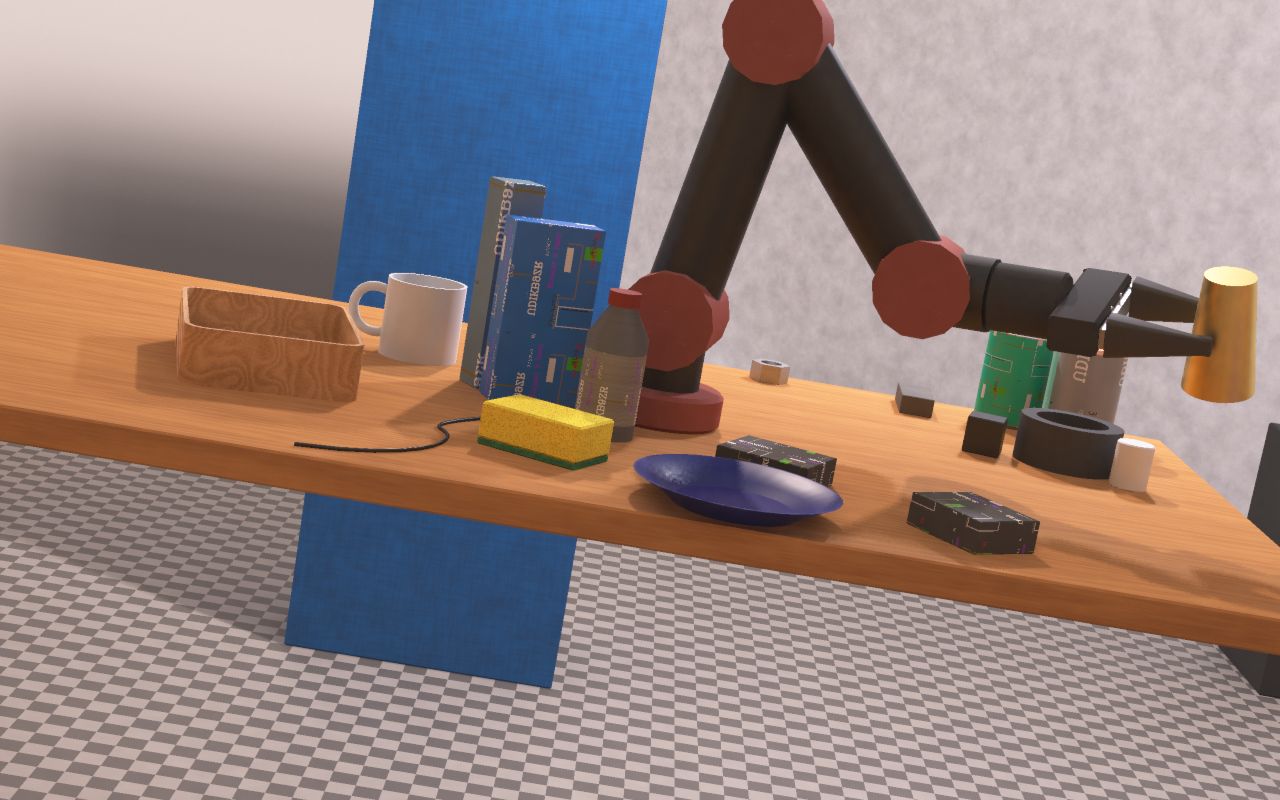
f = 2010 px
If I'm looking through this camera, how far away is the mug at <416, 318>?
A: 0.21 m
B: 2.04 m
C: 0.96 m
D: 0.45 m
B

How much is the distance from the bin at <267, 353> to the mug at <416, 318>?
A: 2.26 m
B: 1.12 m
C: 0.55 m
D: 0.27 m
D

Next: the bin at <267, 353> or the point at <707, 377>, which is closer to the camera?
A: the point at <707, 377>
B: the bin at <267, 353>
B

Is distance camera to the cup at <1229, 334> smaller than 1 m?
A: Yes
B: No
B

